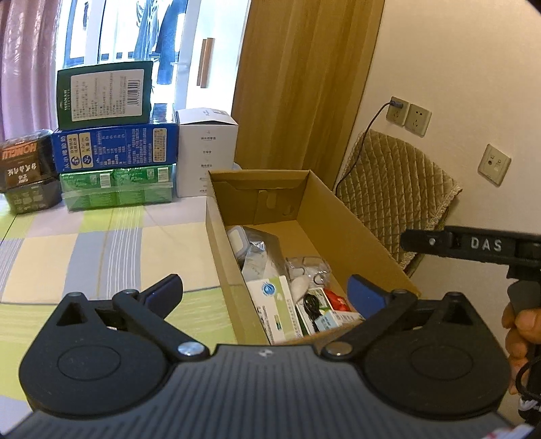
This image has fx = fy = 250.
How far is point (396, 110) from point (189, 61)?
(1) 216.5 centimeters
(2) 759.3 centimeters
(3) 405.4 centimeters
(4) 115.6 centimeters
4
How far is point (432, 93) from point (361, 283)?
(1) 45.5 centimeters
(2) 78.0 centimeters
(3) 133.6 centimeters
2
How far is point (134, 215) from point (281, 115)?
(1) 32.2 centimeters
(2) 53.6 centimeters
2
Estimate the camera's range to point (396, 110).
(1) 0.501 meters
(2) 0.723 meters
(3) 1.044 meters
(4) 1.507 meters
2
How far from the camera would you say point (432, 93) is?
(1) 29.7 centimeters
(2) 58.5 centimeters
2
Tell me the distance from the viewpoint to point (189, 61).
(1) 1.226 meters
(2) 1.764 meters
1
